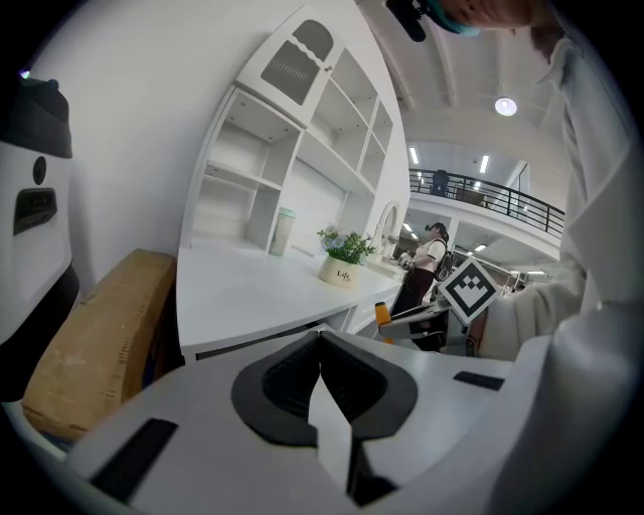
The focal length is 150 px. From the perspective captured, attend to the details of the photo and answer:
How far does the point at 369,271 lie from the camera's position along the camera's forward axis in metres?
0.939

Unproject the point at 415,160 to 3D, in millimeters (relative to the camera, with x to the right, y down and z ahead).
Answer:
(2986, -3084, 3862)

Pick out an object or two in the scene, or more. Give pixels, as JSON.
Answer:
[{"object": "brown cardboard box", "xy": [91, 342]}]

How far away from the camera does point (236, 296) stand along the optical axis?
240mm

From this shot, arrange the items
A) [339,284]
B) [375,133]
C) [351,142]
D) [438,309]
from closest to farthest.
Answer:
1. [438,309]
2. [339,284]
3. [351,142]
4. [375,133]

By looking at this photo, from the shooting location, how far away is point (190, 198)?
319 mm

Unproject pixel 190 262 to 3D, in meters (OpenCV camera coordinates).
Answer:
(-0.296, 0.010, 0.286)

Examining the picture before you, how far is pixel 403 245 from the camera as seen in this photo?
4247 millimetres

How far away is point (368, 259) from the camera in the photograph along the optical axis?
1730 mm

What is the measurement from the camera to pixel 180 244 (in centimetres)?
33.2

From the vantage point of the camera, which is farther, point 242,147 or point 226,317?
point 242,147

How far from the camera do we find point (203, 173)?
1.046 ft

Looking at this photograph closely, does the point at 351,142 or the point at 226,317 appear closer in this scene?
the point at 226,317

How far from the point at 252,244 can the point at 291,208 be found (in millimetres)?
351

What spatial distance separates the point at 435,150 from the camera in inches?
134.85

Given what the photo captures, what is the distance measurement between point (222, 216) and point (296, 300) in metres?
0.540

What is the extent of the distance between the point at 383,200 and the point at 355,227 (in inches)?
36.93

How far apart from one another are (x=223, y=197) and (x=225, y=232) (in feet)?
0.510
